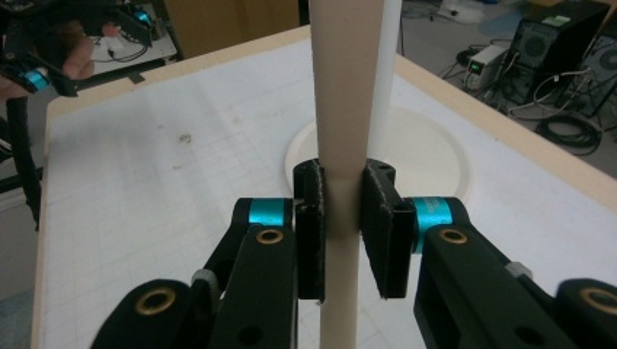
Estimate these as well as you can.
> Could you check if pixel (278,144) is closer to the camera than 19 centimetres? Reply YES or NO.
NO
> How far is pixel (496,137) away from pixel (448,77)? Round it. Write numbers in words.
one hundred fifty-three centimetres
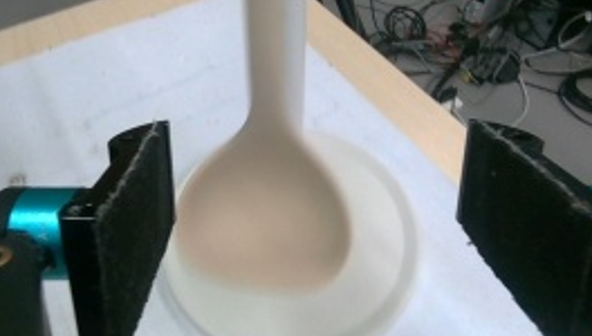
> Could you check if pixel (128,16) is closer to the camera than 90 centimetres? Reply YES or NO.
YES
> How far is pixel (7,287) away from pixel (371,106)? Round it. Write numbers in words.
forty-six centimetres
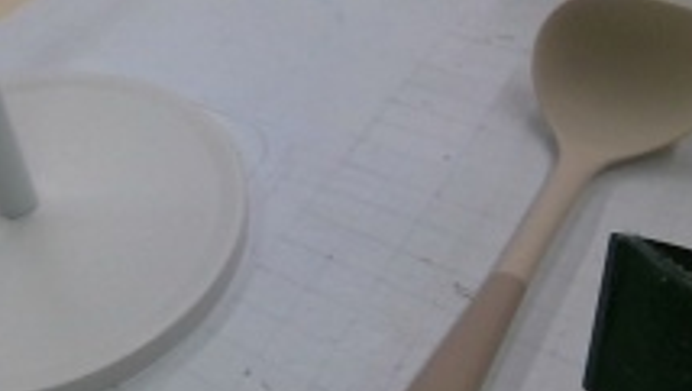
> Could you check if pixel (544,269) is closer to the camera than 20 centimetres? Reply YES or NO.
NO
> How far is pixel (231,114) away from pixel (486,221)? Round it. Write numbers in words.
fourteen centimetres
